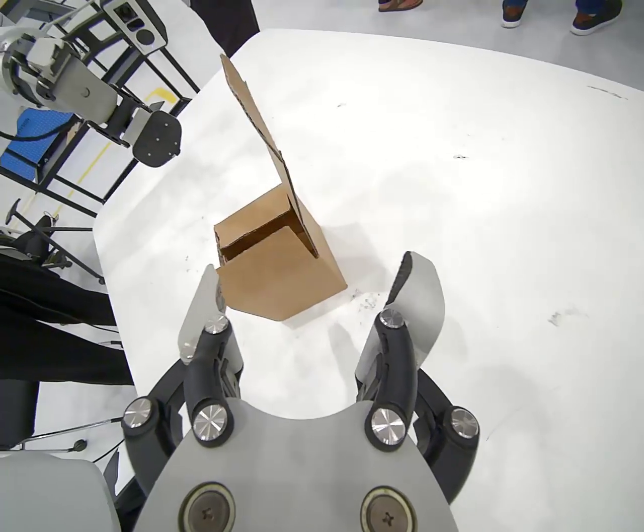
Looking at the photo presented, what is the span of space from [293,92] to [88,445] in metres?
1.852

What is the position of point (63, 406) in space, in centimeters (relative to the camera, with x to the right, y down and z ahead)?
(-148.4, 87.2, 136.7)

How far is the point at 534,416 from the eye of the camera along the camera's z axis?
146 mm

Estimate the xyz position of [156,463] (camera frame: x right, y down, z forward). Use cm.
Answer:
(-4.1, 5.4, 6.2)

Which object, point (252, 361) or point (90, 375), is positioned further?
point (90, 375)

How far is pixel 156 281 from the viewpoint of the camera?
359 mm

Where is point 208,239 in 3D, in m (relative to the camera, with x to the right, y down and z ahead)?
(-0.144, -0.028, 0.341)

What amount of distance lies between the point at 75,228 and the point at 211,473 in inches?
103.64

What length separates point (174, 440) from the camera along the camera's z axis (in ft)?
0.235

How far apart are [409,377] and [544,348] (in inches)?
6.34

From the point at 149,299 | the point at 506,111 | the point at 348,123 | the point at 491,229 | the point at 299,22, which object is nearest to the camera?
the point at 491,229

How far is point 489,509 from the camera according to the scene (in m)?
0.138

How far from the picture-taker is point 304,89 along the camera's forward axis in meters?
0.371

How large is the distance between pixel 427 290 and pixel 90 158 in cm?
391.3

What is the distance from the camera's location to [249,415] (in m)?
0.061

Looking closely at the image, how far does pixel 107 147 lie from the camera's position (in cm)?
261.4

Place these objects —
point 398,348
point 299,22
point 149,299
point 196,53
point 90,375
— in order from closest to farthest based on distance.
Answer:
point 398,348 < point 149,299 < point 90,375 < point 299,22 < point 196,53

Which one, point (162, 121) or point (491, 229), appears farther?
point (162, 121)

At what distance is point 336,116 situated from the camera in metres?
0.320

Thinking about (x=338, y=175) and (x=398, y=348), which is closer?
(x=398, y=348)

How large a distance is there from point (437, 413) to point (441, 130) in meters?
0.270

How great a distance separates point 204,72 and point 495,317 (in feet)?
8.996

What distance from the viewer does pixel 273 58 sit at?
0.446m
